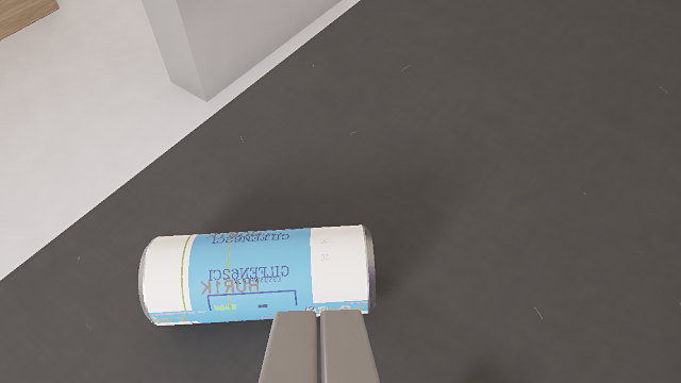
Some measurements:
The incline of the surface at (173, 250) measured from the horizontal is 10 deg.
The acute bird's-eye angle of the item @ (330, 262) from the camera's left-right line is 3 deg.
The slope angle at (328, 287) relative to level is 51 deg.
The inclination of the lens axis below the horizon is 52 deg.
